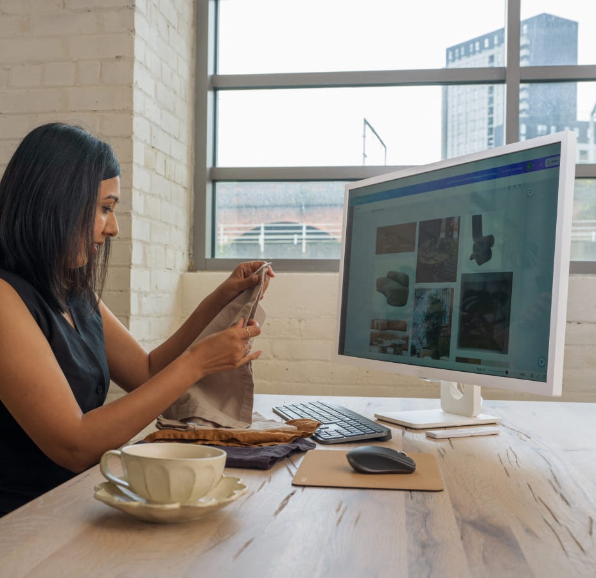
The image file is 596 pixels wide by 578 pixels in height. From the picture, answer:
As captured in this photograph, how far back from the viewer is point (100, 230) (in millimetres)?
1289

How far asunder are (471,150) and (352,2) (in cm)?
79

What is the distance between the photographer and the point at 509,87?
8.04 feet

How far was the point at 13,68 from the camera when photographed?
2.15 m

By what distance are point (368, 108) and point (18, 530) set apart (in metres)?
2.26

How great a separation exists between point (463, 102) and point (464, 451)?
6.04 ft

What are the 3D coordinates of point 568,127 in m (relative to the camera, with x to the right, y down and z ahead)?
(1.05, -0.63, 2.45)

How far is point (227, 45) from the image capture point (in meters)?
2.70

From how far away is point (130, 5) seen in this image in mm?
2064

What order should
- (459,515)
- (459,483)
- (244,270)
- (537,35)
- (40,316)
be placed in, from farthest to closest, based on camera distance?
(537,35) → (244,270) → (40,316) → (459,483) → (459,515)

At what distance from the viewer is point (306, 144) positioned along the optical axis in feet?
8.66

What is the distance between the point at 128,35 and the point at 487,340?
1613mm

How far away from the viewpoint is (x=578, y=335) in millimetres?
2219

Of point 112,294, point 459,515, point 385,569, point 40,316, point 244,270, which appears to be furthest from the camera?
point 112,294

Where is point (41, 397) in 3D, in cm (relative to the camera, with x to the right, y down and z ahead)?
(-39, 17, 97)

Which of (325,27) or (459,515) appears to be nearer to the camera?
(459,515)

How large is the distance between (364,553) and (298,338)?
176 cm

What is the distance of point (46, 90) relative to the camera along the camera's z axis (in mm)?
2129

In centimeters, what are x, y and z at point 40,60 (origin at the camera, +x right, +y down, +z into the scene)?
(-87, -77, 213)

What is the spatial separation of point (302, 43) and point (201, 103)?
50 cm

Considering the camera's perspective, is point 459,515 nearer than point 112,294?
Yes

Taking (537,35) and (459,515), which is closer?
(459,515)

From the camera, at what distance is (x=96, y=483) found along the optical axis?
84 centimetres
